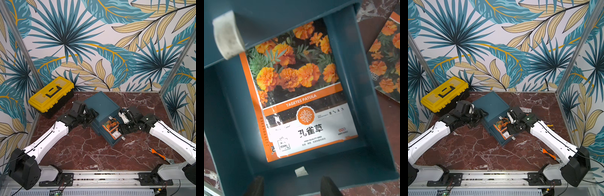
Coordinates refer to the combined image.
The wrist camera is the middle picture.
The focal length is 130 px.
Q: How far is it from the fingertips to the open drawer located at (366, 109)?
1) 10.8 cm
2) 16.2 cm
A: 1) 10.8 cm
